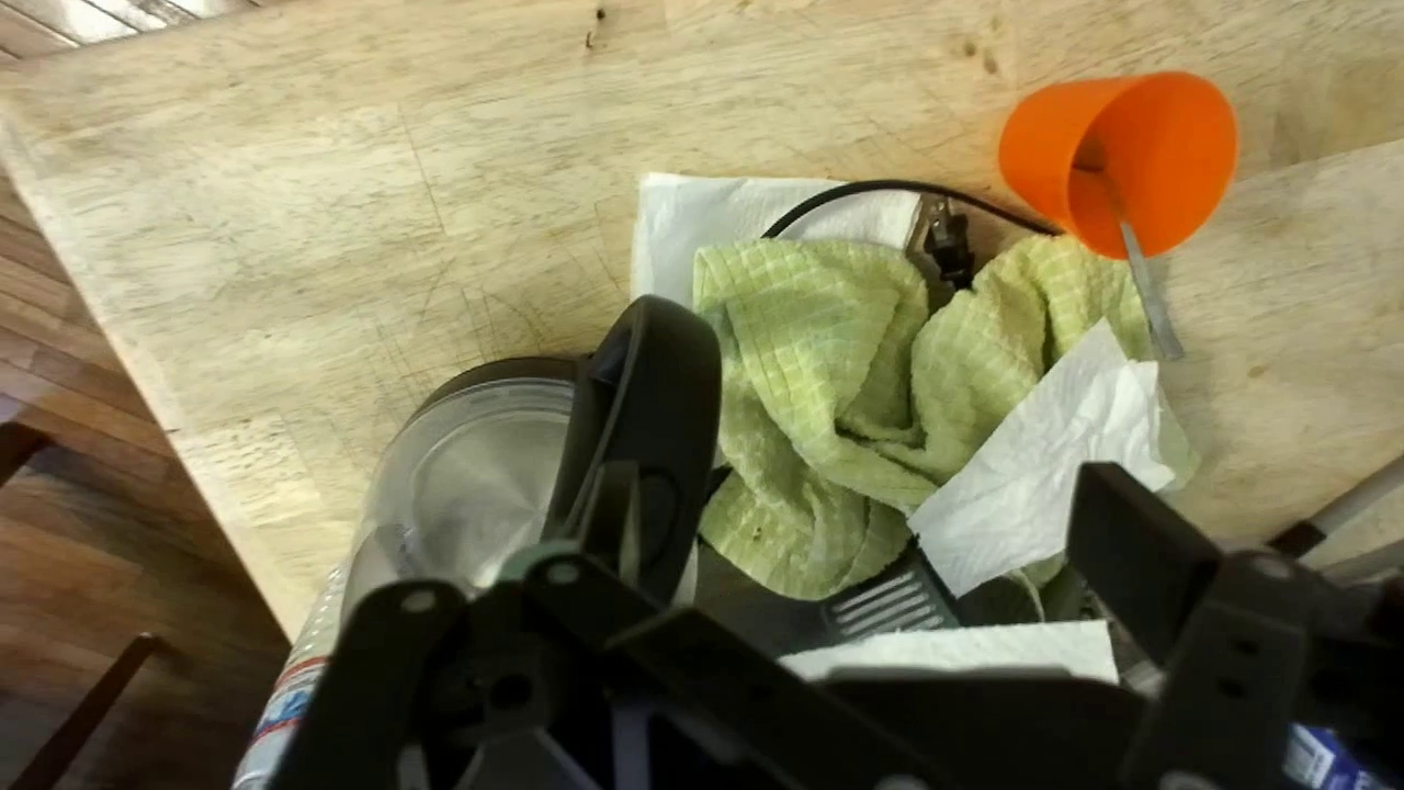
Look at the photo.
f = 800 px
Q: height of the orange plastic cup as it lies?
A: 8.2 cm
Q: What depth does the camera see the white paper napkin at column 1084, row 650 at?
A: 31.5 cm
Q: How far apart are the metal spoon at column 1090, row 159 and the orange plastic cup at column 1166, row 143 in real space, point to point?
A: 3.7 cm
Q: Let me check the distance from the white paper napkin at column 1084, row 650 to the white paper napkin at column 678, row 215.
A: 25.7 cm
